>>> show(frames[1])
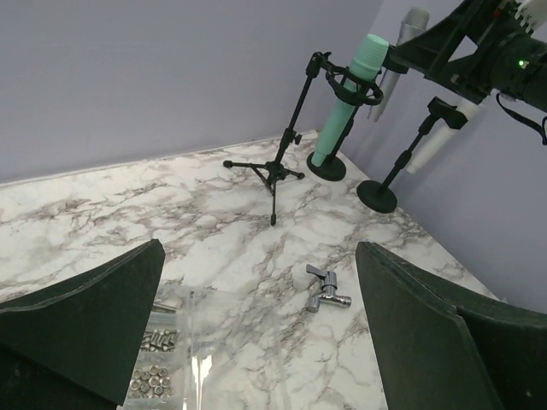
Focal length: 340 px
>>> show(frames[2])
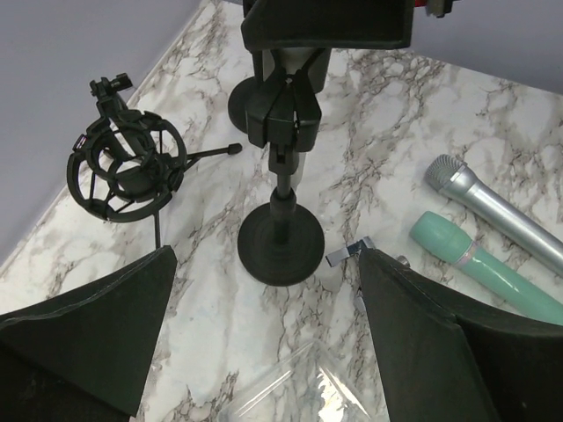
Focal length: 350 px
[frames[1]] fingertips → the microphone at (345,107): 446 mm.
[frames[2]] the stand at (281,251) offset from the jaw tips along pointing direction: 158 mm.
